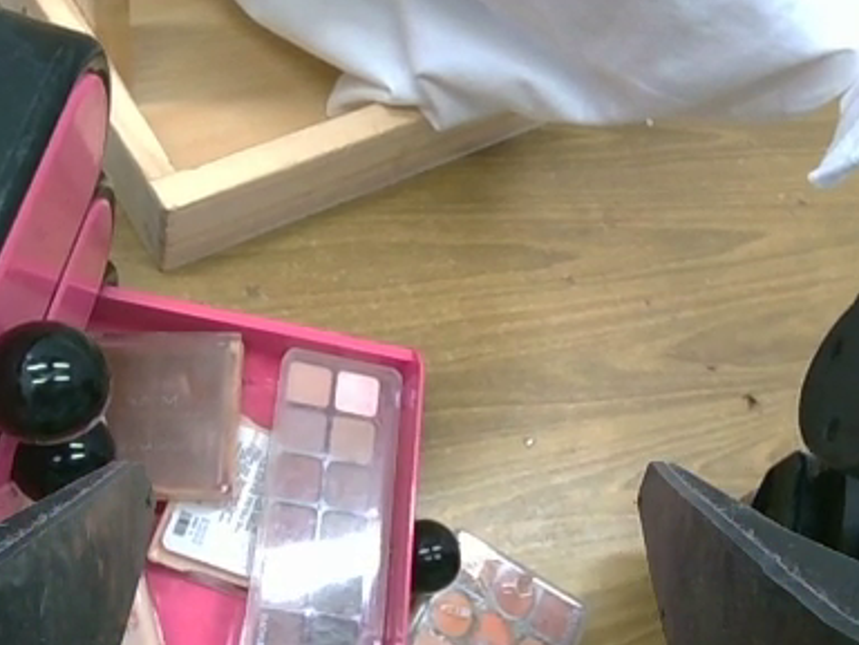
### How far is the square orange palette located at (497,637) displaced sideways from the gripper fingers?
1.4 inches right.

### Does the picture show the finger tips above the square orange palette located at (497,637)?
Yes.

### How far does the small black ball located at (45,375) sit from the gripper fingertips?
The small black ball located at (45,375) is 4.1 inches away.

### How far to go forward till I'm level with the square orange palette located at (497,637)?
2.8 inches forward.

